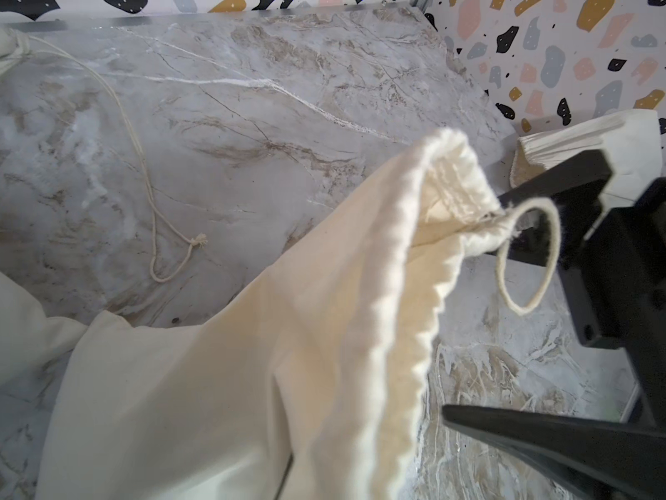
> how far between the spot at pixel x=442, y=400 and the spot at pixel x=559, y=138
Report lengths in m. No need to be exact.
0.41m
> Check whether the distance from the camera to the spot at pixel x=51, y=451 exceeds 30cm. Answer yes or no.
No
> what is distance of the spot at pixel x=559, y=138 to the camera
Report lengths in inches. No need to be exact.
17in
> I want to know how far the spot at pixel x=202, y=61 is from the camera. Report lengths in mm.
349mm
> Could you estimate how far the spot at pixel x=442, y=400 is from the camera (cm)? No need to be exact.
29cm
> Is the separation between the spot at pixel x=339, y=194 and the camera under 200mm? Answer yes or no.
No
